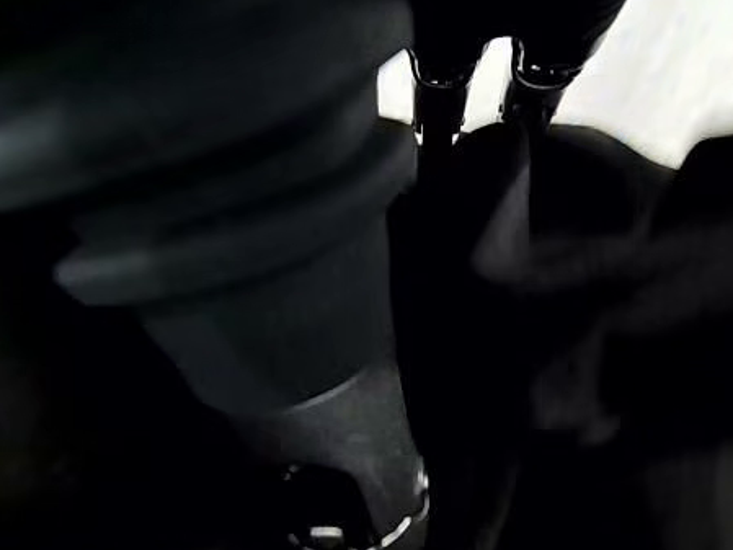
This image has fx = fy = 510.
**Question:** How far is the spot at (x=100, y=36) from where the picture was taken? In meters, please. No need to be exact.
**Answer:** Roughly 0.07 m

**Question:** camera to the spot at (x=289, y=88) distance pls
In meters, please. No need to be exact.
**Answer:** Roughly 0.07 m

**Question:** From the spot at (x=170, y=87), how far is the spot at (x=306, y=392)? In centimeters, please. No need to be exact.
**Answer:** Roughly 5 cm

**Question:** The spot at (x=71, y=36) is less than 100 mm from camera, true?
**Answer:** Yes

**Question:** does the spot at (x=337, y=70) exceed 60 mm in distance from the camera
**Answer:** Yes

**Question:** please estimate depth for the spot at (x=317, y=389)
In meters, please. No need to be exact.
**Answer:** Roughly 0.08 m

